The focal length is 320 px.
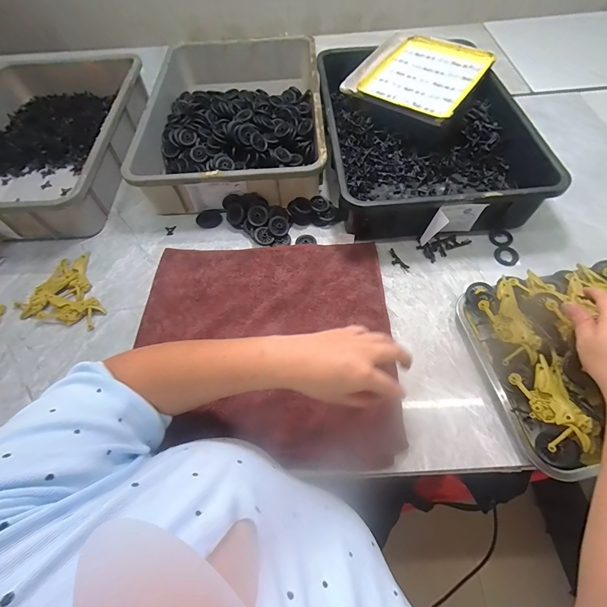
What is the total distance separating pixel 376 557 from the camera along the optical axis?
285 mm

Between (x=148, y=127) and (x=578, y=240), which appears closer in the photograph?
(x=578, y=240)

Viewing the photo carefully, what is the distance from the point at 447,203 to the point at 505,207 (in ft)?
0.348

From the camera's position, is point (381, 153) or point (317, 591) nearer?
point (317, 591)

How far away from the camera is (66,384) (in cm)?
31.0

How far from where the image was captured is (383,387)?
0.321 metres

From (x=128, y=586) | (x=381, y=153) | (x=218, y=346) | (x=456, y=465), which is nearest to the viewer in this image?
(x=128, y=586)

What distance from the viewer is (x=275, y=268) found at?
553mm

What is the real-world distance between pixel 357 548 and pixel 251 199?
0.541 metres

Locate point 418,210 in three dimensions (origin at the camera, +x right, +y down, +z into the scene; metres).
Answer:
(0.185, -0.150, 0.509)

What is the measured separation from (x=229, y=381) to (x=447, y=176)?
1.951ft

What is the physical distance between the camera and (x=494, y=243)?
1.845ft

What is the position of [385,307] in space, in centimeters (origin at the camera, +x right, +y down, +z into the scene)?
(13.0, 0.6, 50.1)

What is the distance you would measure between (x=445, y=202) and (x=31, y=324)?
27.56 inches

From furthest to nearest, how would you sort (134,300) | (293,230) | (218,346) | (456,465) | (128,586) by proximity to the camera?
1. (293,230)
2. (134,300)
3. (456,465)
4. (218,346)
5. (128,586)

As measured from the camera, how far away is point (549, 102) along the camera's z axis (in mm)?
761

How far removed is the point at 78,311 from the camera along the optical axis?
52.4 centimetres

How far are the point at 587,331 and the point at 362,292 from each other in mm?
281

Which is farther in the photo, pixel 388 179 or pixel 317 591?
pixel 388 179

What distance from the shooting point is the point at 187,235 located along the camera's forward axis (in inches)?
24.35

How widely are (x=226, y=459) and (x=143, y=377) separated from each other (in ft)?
0.401

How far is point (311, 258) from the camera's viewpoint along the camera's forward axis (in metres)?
0.555

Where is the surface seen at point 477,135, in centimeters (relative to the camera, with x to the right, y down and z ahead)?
(35.0, -33.8, 63.7)
